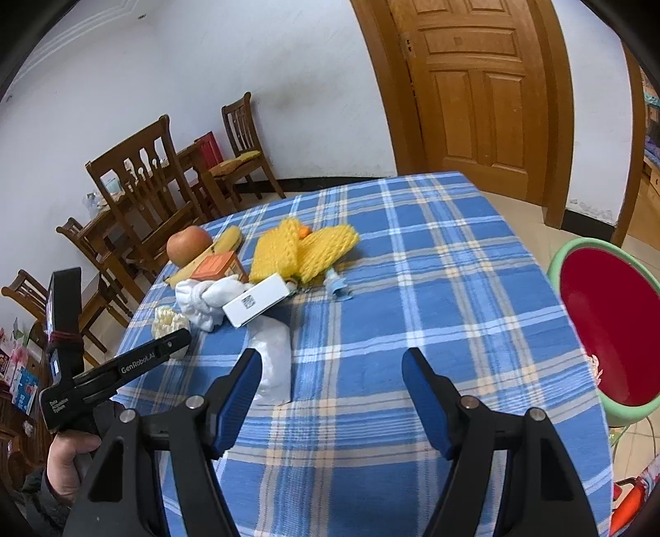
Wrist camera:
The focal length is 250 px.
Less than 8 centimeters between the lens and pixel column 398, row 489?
No.
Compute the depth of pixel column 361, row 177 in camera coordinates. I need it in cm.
150.8
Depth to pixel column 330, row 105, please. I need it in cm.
120.6
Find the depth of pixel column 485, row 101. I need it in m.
0.870
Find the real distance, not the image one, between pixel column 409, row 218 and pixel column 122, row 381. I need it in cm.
33.7
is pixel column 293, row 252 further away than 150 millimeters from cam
Yes.
